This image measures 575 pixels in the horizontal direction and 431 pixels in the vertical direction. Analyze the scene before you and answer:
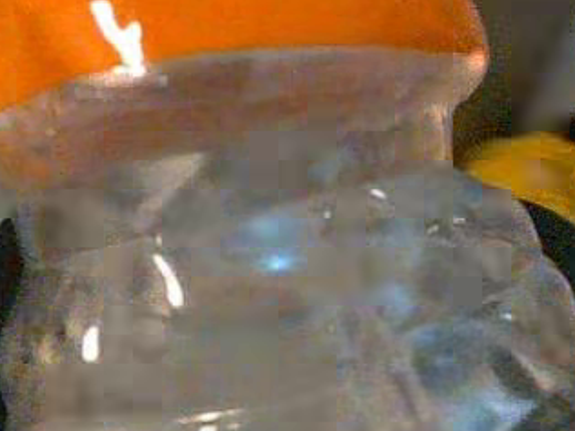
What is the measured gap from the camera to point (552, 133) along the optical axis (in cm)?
92.4

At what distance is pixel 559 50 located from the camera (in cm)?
94.5

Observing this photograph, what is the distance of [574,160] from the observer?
888 millimetres

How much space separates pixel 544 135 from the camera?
35.31 inches

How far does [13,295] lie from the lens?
68 millimetres
